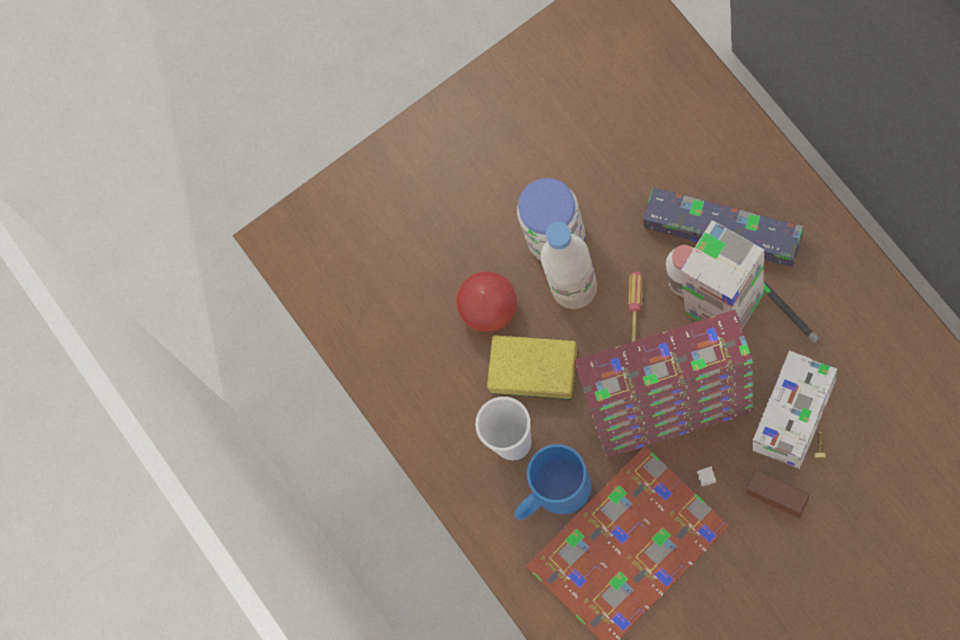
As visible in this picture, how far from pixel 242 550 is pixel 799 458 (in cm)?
73.9

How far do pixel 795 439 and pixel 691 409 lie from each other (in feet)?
0.455

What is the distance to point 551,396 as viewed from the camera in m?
2.650

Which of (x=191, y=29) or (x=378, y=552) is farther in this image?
(x=191, y=29)

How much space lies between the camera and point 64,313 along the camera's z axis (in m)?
2.153

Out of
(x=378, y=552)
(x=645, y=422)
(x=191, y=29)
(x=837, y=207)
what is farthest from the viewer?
(x=191, y=29)

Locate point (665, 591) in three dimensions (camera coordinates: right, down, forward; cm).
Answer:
(23.2, 33.9, 257.8)

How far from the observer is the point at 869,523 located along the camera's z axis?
2.569m

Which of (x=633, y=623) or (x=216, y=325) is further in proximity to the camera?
(x=216, y=325)

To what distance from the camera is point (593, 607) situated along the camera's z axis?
257.6 cm

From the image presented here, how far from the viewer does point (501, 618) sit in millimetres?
3255

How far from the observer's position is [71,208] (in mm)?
3534

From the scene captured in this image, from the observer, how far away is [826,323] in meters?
2.642

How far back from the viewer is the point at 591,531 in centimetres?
260.1

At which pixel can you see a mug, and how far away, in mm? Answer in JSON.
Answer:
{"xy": [556, 482], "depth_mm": 2629}

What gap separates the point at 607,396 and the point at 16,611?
1400mm

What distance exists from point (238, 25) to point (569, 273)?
49.13 inches

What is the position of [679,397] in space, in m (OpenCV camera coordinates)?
(0.235, 0.091, 2.431)
